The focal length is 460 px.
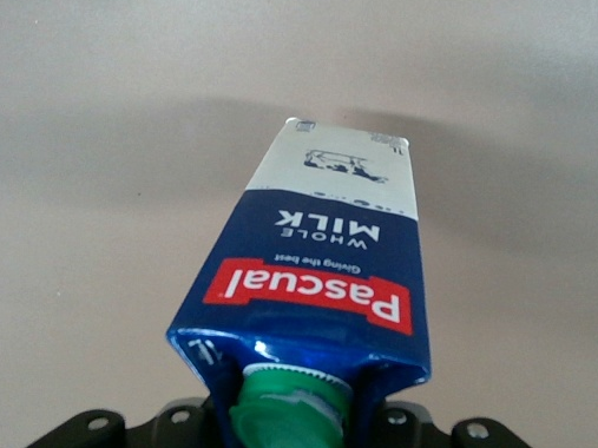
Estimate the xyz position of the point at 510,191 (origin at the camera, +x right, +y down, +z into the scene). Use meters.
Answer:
(0.193, -0.030, 0.403)

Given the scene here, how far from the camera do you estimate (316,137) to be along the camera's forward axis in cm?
22.0

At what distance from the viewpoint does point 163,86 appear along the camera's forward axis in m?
0.40

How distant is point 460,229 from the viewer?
423 mm

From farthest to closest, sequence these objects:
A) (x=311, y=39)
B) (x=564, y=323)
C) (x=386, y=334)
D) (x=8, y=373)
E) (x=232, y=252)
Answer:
1. (x=8, y=373)
2. (x=564, y=323)
3. (x=311, y=39)
4. (x=232, y=252)
5. (x=386, y=334)

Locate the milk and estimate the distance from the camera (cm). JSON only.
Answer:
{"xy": [320, 271], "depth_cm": 13.0}

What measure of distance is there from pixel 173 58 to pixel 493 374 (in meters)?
0.45

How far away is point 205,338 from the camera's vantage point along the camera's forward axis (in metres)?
0.11

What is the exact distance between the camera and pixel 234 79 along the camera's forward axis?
39.0 centimetres

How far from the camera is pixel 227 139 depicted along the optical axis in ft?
1.35

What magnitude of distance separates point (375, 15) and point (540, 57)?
0.455 feet

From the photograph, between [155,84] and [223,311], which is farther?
[155,84]

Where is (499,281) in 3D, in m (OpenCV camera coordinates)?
(0.200, 0.057, 0.441)

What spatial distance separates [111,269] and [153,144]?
145 mm

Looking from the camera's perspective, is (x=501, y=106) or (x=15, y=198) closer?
(x=501, y=106)

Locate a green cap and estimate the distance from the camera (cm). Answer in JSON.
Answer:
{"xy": [291, 437], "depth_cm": 11.0}

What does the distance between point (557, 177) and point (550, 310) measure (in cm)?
14.5

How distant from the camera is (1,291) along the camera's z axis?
50.7cm

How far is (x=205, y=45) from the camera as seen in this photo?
0.38m
